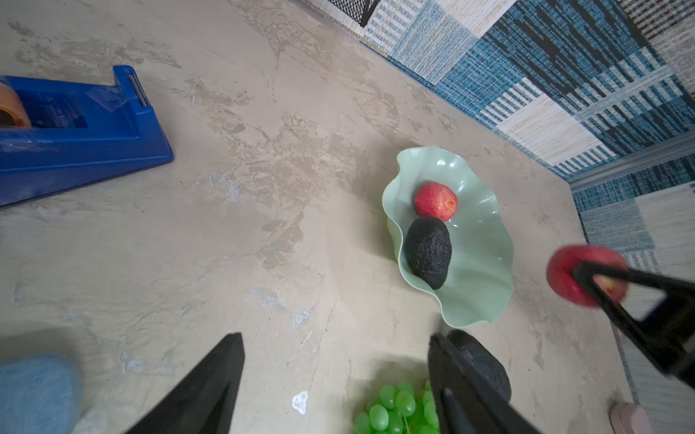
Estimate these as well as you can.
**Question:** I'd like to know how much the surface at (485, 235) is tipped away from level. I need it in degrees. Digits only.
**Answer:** 58

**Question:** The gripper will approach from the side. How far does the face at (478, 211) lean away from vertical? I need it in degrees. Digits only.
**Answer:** 32

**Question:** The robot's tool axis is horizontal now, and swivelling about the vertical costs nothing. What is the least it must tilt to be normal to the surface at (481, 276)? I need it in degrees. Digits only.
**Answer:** 30

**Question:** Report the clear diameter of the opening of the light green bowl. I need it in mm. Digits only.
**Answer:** 211

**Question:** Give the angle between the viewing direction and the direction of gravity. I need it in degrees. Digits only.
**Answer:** 35

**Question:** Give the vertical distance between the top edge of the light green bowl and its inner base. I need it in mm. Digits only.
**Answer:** 59

